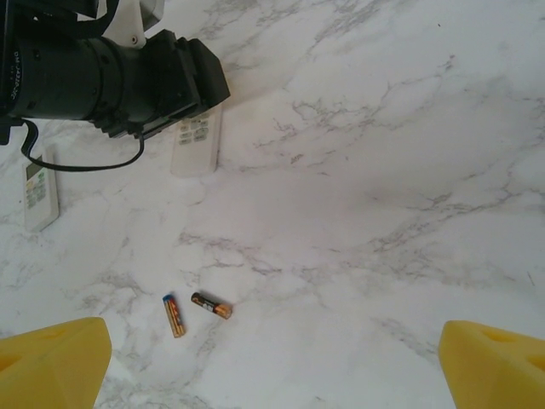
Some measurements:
**Question:** Looking from the bottom of the picture upward, is the white remote control @ <197, 134> seen later than the battery @ <222, 310>?
a. no
b. yes
**Answer:** b

**Question:** In an image editor, if I drag the gripper horizontally until it overlaps the battery @ <222, 310>, which direction, left or right, do I drag?
a. right
b. left
**Answer:** b

